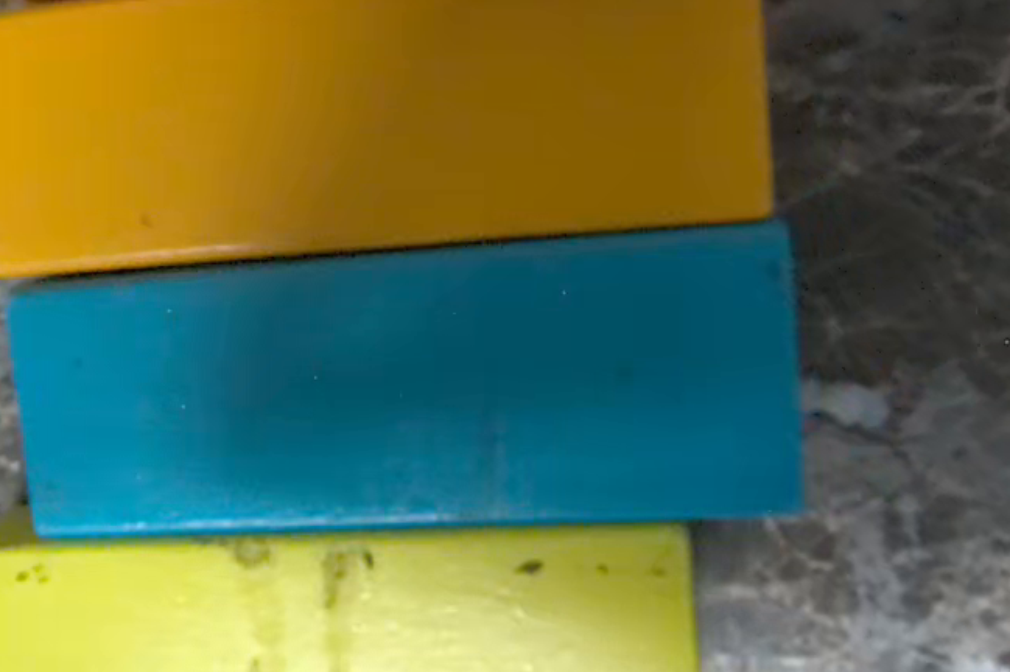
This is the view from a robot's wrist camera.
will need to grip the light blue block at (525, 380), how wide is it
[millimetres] about 29 millimetres
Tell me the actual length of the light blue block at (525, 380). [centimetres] about 8.8 centimetres
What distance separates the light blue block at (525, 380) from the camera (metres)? about 0.114 metres
